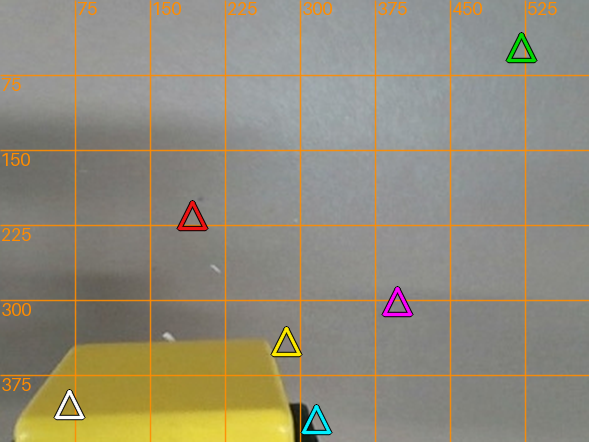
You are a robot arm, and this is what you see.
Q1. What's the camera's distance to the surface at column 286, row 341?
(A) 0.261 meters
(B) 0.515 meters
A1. A

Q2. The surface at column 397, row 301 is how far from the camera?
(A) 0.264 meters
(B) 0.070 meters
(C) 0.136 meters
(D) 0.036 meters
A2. A

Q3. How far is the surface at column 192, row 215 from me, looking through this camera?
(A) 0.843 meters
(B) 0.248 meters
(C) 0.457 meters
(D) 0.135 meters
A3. B

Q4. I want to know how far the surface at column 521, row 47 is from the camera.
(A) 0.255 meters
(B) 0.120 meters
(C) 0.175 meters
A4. A

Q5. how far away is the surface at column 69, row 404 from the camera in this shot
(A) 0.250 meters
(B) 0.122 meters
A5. B

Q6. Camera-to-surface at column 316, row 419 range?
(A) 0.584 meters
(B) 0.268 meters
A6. B

